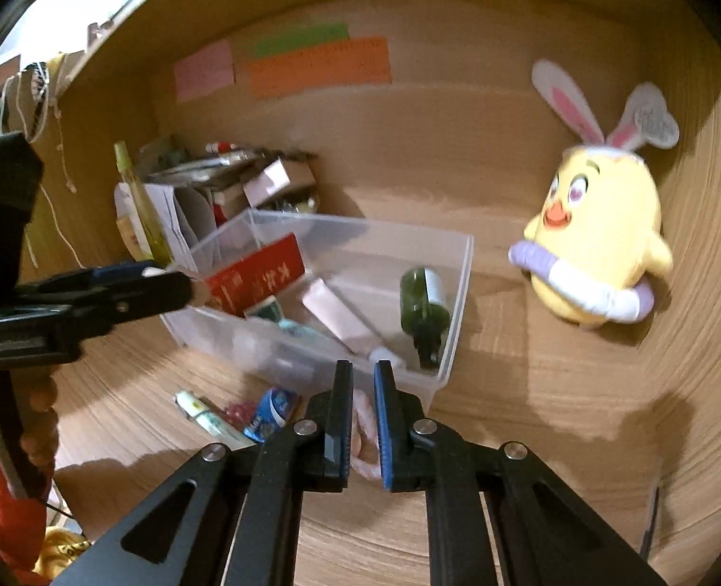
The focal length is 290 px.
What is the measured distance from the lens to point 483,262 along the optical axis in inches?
13.52

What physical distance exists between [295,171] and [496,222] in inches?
10.70

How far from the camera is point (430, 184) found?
35.2 centimetres

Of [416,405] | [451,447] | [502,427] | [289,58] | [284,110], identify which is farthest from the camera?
[284,110]

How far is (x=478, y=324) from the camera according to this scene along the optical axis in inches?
10.36

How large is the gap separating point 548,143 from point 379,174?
0.734ft

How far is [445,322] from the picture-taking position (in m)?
0.229

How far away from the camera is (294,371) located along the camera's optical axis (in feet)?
0.633

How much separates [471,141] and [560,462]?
337mm

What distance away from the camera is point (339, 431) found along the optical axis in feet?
0.254

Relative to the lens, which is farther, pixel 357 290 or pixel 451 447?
pixel 357 290

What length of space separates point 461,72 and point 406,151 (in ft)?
0.418

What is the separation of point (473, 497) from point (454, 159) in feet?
1.162

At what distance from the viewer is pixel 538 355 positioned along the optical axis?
224mm

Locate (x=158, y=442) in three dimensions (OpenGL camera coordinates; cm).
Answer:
(-16.7, -12.3, -17.6)

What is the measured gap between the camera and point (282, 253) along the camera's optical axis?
0.998ft

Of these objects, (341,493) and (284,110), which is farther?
(284,110)

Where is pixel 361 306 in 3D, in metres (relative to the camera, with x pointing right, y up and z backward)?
(0.001, -0.013, -0.293)

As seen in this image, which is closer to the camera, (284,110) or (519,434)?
(519,434)

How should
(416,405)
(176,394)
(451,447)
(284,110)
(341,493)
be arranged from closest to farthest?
(451,447), (416,405), (341,493), (176,394), (284,110)

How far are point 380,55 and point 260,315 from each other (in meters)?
0.326

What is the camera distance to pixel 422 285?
0.242 metres

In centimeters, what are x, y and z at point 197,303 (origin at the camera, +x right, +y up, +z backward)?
(-8.2, -0.5, -13.2)
